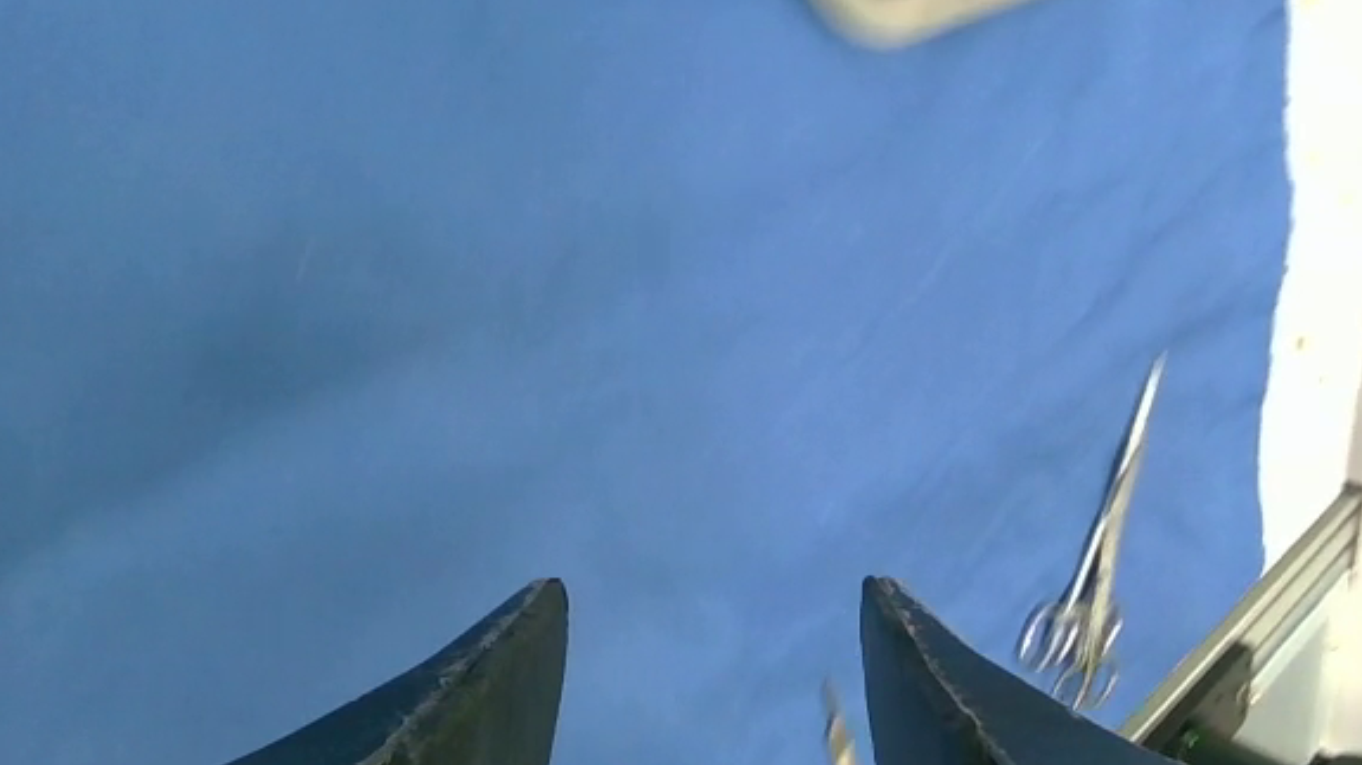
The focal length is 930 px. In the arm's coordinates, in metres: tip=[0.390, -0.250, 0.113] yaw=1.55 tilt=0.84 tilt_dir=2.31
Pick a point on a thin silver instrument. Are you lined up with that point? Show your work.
Thin silver instrument: at (1069, 633)
Going straight down, the gripper lands at: (480, 449)
Error right in the image: about 0.277 m
Error up in the image: about -0.148 m
Image right, in the arm's axes = (cos(yaw), sin(yaw)) = (cos(1.55), sin(1.55)) = (0.021, 1.000)
Image up, in the arm's axes = (-sin(yaw), cos(yaw)) = (-1.000, 0.021)
Move = error right * image right + error up * image up = 0.277 * (0.021, 1.000) + (-0.148) * (-1.000, 0.021) = (0.154, 0.274) m
Goal = tip + move = (0.390, -0.250) + (0.154, 0.274) = (0.544, 0.024) m
Distance to move = sqrt(0.154^2 + 0.274^2) = 0.314 m
Lined up (within 0.02 m)? 0.314 >= 0.02, so no
